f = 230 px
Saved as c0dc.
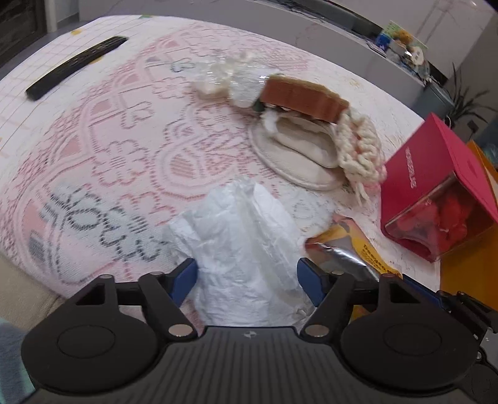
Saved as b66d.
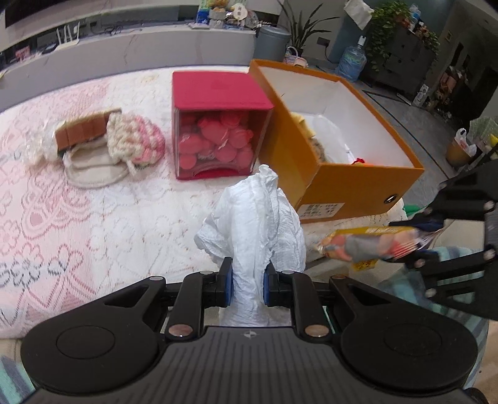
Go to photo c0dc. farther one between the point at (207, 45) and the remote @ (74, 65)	the point at (207, 45)
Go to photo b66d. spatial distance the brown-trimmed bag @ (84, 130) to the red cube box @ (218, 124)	0.19 m
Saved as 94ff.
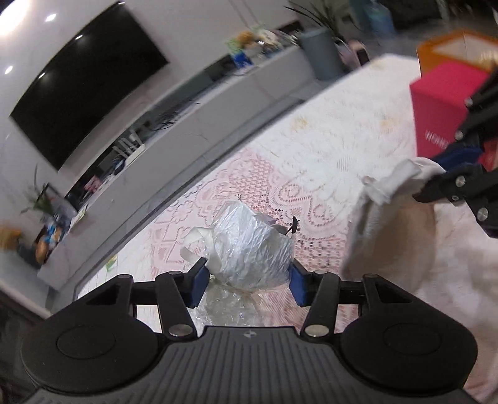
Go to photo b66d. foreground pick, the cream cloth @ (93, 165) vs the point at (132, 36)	the cream cloth @ (93, 165)
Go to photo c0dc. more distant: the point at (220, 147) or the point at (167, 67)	the point at (167, 67)
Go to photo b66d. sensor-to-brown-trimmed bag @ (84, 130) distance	0.24 m
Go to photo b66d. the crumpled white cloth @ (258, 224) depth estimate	0.13 m
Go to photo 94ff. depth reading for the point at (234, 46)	1.43 m
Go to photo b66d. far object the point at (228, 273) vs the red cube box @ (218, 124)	the red cube box @ (218, 124)
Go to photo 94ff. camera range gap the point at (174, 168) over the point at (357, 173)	1.30 m
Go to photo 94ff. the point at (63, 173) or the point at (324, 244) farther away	the point at (63, 173)
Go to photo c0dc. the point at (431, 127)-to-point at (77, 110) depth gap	0.03 m
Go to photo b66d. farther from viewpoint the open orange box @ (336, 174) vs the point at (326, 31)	the point at (326, 31)
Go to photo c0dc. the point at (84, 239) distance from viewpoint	0.16 m
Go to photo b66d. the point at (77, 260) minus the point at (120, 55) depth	-0.96 m
